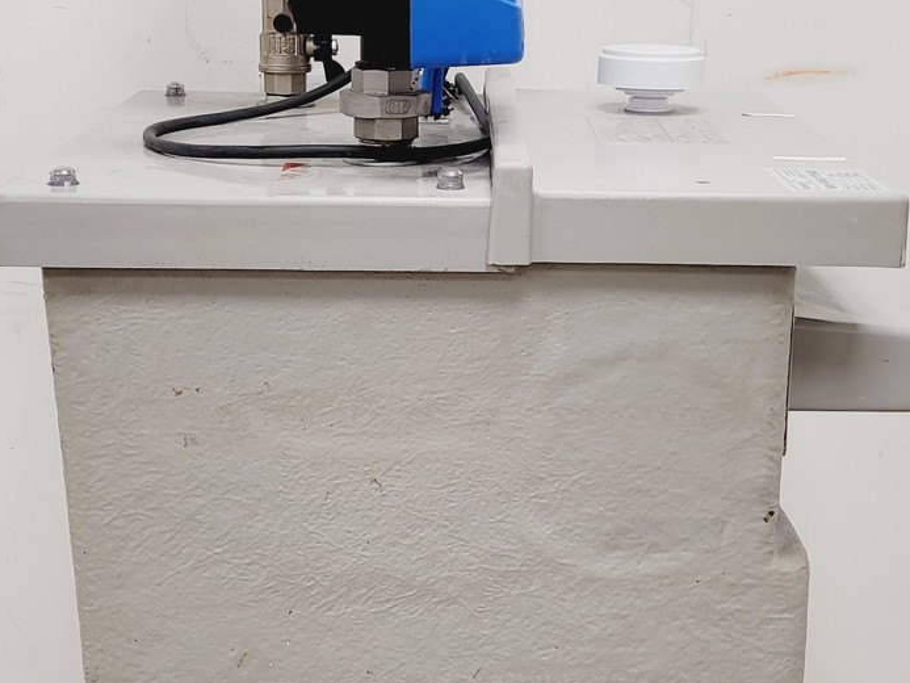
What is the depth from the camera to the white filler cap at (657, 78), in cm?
144.5
